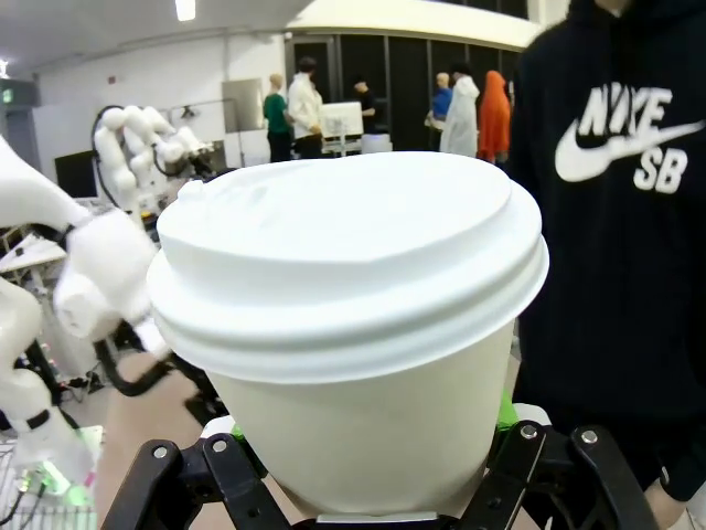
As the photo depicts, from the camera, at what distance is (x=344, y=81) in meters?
5.78

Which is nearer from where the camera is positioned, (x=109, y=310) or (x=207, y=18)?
(x=109, y=310)

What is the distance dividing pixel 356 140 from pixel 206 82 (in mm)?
2478

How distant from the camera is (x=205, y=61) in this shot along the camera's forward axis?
16.885ft

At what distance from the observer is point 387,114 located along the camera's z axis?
6.19 metres

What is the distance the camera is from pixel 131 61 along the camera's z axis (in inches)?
186.67

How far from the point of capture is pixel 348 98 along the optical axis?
233.21 inches

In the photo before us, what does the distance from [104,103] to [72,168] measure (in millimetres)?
3467

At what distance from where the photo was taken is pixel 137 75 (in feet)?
15.95

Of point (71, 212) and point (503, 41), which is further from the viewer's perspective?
point (503, 41)

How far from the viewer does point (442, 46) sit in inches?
236.24

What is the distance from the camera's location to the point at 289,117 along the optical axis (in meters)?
4.00

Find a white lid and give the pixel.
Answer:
[332,254]

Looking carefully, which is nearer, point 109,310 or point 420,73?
point 109,310

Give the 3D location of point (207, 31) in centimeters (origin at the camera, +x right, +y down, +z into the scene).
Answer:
(-216.5, -358.7, 493.7)

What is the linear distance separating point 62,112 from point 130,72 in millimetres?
1248

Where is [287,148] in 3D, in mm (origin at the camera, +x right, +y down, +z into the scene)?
(-781, -1466, 4538)

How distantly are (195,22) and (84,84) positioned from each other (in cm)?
200.9
